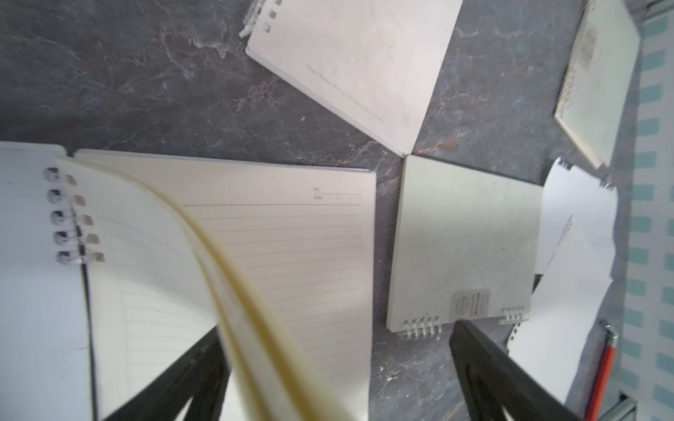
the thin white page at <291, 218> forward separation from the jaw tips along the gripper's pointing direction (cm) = 8.9
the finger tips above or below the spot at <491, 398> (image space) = above
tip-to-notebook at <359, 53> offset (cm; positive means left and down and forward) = -1.5, -10.4, +15.6
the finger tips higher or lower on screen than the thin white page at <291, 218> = lower
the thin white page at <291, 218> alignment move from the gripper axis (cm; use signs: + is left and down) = +3.6, -0.1
